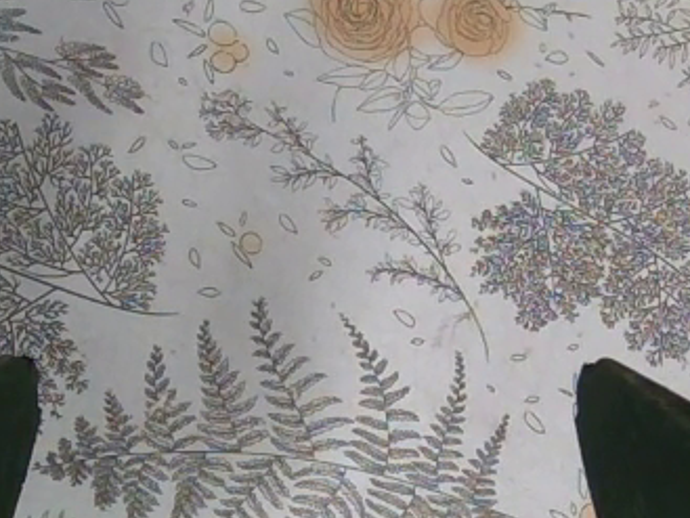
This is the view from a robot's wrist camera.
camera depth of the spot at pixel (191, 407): 11.6 in
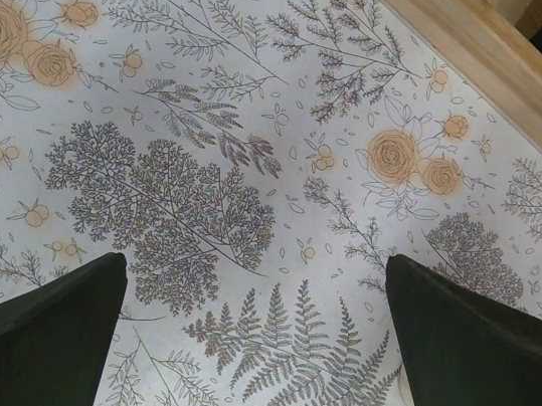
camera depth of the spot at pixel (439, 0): 11.0 in
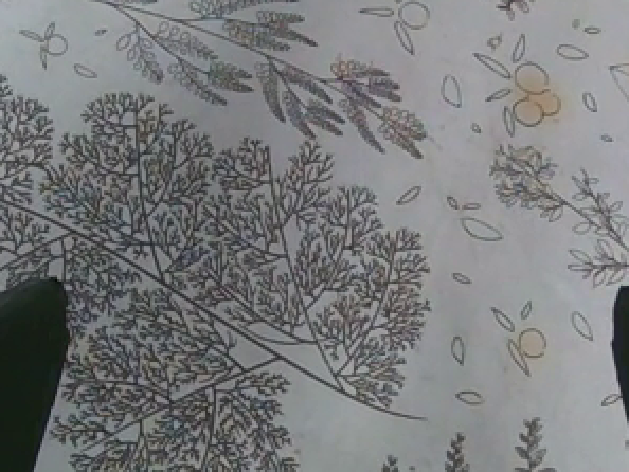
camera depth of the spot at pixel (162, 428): 8.9 in
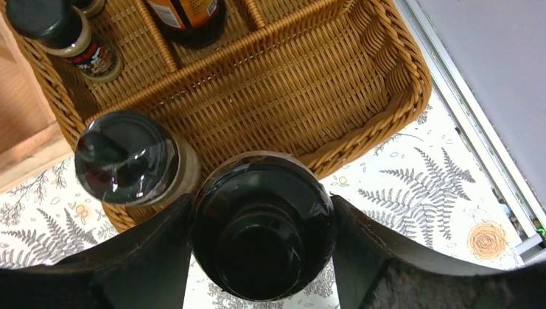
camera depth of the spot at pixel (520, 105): 11.8 in
